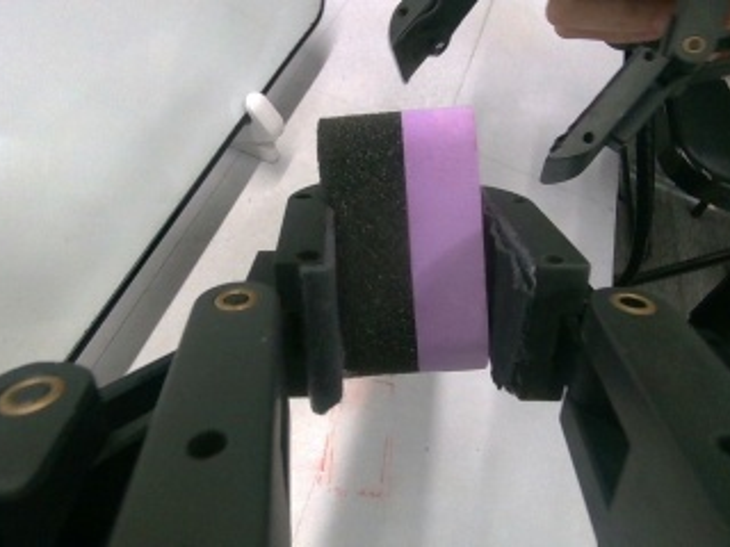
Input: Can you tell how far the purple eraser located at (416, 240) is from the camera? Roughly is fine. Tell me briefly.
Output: The distance between the lens and the purple eraser located at (416, 240) is 104 mm.
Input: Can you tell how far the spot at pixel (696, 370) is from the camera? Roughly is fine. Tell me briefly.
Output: The distance between the lens and the spot at pixel (696, 370) is 64 mm.
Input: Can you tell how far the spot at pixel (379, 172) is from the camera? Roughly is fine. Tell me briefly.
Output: The distance between the lens and the spot at pixel (379, 172) is 104 mm.
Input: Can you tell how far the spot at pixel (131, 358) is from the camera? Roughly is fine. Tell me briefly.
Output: The distance between the lens and the spot at pixel (131, 358) is 190 mm.
